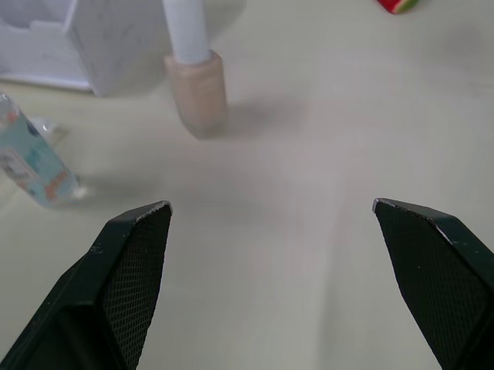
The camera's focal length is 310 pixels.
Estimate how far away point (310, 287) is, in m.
0.17
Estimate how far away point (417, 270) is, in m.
0.08
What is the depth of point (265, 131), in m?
0.25
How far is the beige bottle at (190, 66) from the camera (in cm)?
21.6
